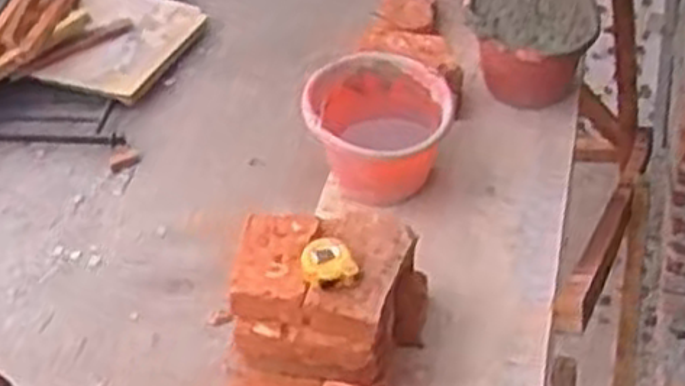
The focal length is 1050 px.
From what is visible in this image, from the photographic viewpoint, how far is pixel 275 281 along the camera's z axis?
135.7 centimetres

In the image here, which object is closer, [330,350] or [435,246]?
[330,350]

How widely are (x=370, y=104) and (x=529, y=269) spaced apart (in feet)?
1.235

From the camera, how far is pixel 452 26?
1924 mm

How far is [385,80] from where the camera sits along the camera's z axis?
1.707m

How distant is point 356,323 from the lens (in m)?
1.313

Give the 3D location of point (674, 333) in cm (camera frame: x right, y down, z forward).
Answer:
(85.2, 36.2, 267.0)

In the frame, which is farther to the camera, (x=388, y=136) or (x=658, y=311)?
(x=658, y=311)

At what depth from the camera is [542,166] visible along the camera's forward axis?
5.817ft

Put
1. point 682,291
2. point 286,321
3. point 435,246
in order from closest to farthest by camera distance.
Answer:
1. point 286,321
2. point 435,246
3. point 682,291

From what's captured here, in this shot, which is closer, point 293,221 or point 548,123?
point 293,221

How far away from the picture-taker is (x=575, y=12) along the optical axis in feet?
6.057

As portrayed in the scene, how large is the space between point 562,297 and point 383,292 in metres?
0.368

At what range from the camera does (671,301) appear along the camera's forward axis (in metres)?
2.679

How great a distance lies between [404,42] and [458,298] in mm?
496

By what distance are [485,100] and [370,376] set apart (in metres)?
0.700

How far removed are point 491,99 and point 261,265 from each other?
73.2 centimetres

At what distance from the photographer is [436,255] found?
1.661 meters

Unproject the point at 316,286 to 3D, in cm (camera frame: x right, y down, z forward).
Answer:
(-3.2, 11.8, 133.2)

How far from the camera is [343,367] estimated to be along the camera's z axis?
1386mm

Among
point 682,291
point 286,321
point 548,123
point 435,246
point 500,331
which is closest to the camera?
point 286,321

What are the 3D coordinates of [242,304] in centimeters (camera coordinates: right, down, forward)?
(-12.8, 14.4, 137.1)

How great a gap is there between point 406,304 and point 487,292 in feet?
0.476
